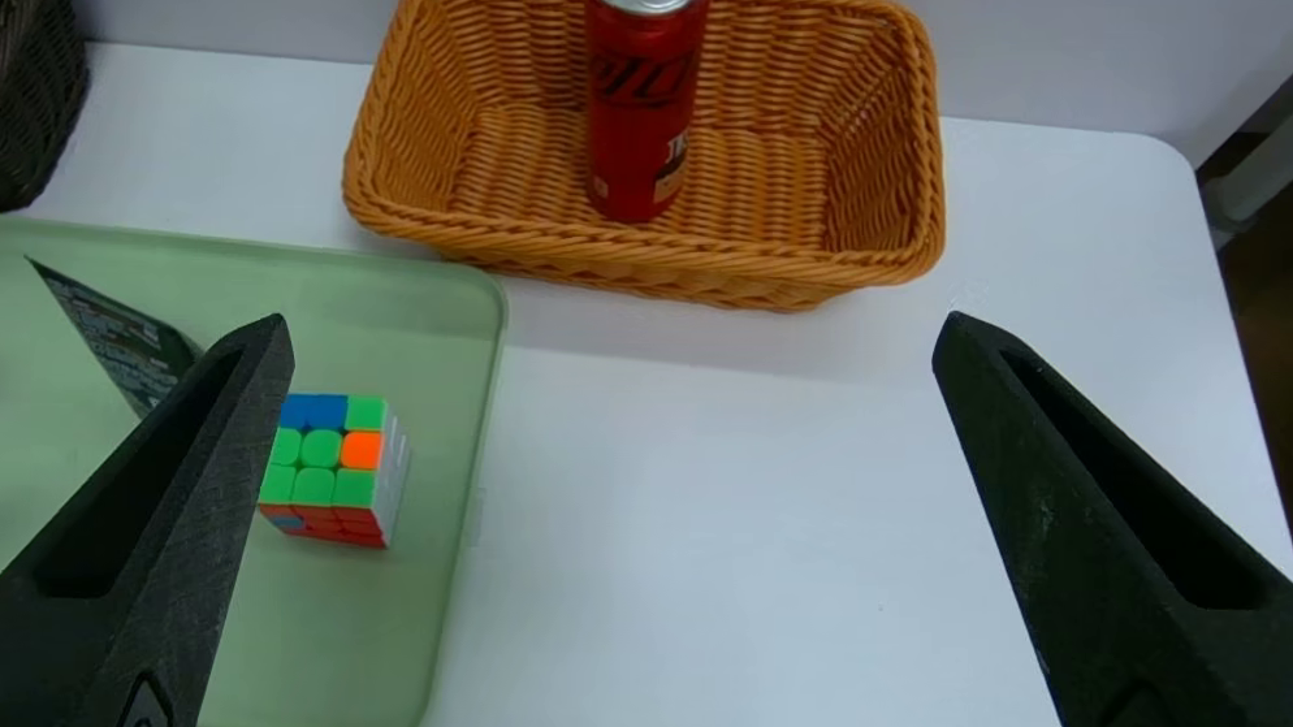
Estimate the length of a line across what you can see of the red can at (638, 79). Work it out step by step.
True size ≈ 5.2 cm
Endpoints: (589, 79), (696, 79)
Size in pixels = 696 - 589 = 107 px
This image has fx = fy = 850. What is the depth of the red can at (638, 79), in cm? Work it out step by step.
Distance = focal length * true size / size in pixels = 850 * 5.2 / 107 = 41.3 cm
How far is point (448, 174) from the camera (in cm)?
51.8
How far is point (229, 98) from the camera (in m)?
0.58
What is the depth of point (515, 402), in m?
0.46
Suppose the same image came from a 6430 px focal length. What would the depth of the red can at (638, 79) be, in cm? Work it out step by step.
Distance = focal length * true size / size in pixels = 6430 * 5.2 / 107 = 312.5 cm
